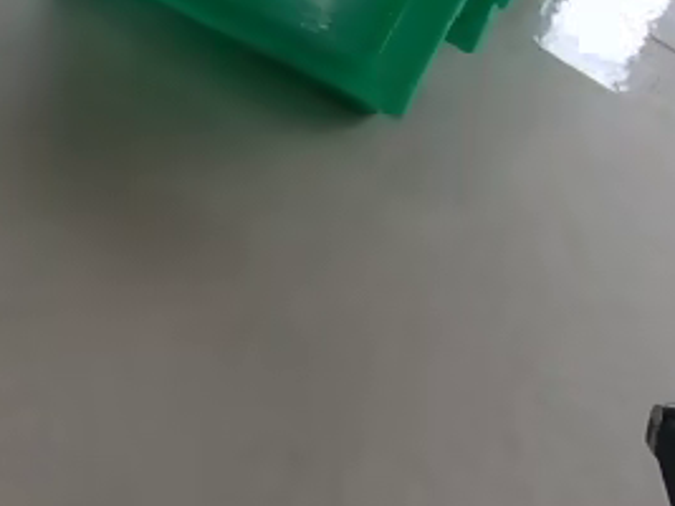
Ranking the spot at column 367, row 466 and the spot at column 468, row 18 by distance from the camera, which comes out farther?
the spot at column 468, row 18
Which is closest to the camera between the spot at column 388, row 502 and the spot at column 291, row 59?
the spot at column 388, row 502
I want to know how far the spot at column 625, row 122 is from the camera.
27.5 centimetres
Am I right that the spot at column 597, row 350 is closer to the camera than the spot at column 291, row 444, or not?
no
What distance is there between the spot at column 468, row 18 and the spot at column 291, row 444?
13.6 centimetres
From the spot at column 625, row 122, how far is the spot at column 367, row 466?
13.7 centimetres
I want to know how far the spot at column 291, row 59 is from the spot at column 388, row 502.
10.9 centimetres
